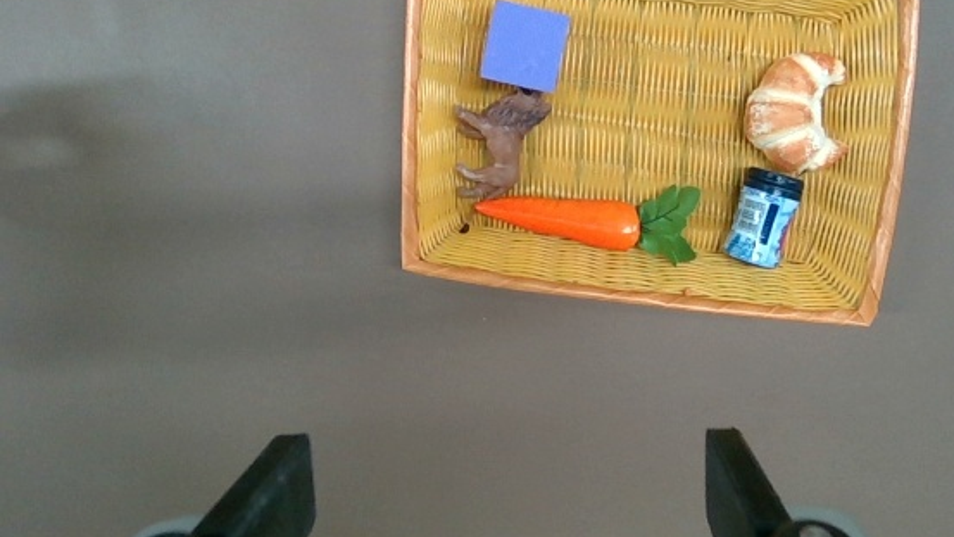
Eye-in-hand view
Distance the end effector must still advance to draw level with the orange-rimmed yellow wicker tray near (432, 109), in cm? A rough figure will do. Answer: 40 centimetres
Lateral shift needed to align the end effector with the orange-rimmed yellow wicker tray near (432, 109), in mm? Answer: left: 87 millimetres
